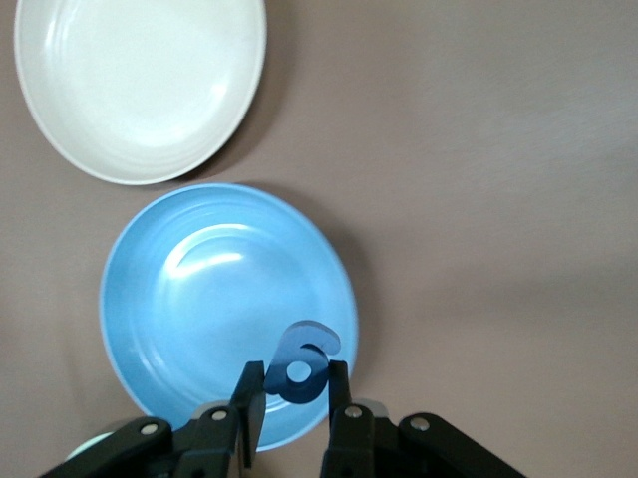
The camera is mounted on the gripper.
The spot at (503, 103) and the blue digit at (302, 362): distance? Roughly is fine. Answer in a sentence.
The segment joining the spot at (503, 103) and the blue digit at (302, 362) has a length of 8 inches.
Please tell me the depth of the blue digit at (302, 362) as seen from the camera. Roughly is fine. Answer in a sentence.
Looking through the camera, the blue digit at (302, 362) is about 6 inches away.
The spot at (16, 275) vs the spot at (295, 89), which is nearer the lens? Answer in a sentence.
Of the two, the spot at (16, 275) and the spot at (295, 89), the one nearest the camera is the spot at (295, 89).
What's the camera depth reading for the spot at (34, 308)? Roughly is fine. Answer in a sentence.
The spot at (34, 308) lies at roughly 14 inches from the camera.
